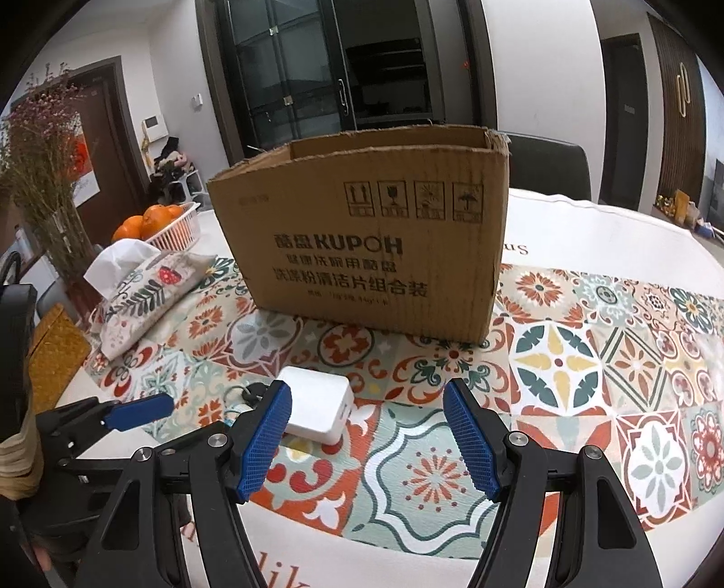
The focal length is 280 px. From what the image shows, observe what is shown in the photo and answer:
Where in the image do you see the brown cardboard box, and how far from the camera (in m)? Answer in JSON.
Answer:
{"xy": [385, 254], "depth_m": 0.180}

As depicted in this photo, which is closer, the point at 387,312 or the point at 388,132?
the point at 387,312

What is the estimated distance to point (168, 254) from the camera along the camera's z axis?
1.080 feet

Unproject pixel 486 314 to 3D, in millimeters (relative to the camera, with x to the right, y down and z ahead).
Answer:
(85, 2, 185)

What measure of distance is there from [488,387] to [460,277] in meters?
0.08

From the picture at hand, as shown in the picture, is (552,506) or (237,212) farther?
(237,212)

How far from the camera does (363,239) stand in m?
0.18

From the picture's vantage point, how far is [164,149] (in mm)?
1339

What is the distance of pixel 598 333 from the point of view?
0.19 meters

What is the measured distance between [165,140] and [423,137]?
84.82 inches

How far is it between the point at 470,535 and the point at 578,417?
0.11m

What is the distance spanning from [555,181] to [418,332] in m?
0.64

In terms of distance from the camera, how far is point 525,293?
9.78 inches

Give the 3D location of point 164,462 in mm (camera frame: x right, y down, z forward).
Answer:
(-65, 49, 63)

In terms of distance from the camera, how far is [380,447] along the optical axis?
16.4cm

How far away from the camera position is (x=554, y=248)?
0.30m

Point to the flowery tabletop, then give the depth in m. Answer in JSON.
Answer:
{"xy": [561, 361], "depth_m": 0.183}

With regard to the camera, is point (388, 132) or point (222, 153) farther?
point (222, 153)

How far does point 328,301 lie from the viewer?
23.5 cm
